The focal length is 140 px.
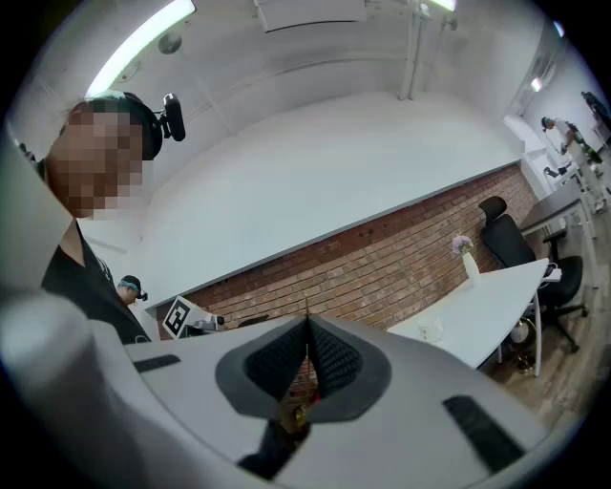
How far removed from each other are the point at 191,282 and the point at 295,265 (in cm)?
88.6

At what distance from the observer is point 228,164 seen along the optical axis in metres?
1.300

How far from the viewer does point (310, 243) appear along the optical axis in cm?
92.2

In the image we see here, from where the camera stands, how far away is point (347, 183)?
37.54 inches

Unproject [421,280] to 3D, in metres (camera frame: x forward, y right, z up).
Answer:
(0.802, 0.762, -0.248)

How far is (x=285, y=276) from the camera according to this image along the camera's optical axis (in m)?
0.994

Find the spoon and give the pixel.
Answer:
(305, 308)

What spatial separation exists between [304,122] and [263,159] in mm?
640

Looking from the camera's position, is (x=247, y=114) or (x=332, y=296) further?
(x=247, y=114)

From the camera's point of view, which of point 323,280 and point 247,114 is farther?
point 247,114

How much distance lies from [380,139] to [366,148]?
0.658ft

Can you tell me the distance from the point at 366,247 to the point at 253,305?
2.963 feet

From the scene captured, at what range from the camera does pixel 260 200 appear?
105.6cm

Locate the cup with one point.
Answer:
(431, 331)

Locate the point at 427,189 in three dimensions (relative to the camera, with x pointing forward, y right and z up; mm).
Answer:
(828, 863, 387)

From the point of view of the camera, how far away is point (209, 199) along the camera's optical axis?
119.7 centimetres

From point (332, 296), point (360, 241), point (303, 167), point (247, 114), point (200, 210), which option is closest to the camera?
point (332, 296)

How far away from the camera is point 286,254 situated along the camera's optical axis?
1.041 meters

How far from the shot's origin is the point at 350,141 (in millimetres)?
1081
